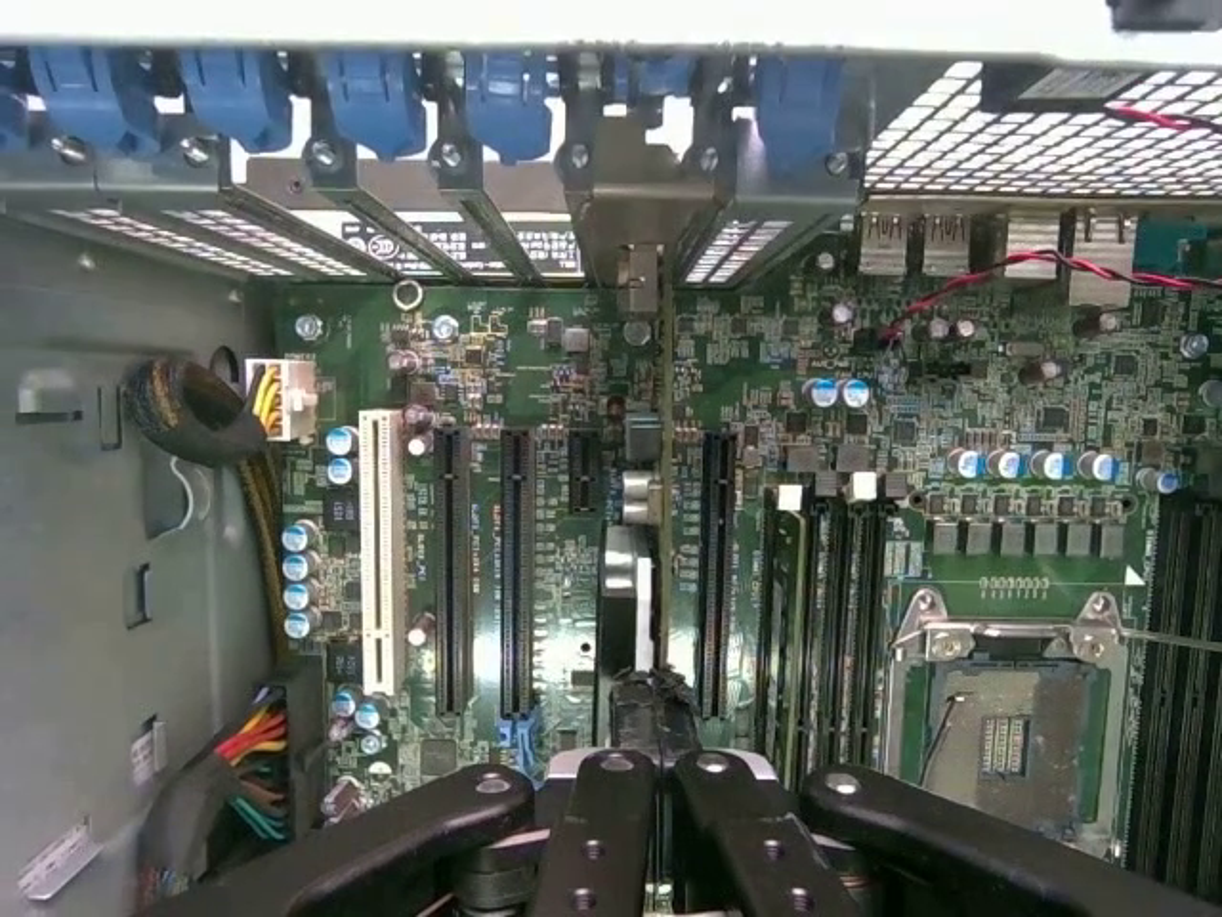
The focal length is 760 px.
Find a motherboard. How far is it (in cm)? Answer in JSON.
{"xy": [902, 530], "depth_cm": 23.4}
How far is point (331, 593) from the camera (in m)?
0.236
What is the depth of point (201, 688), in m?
0.203
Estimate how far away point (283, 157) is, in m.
0.120
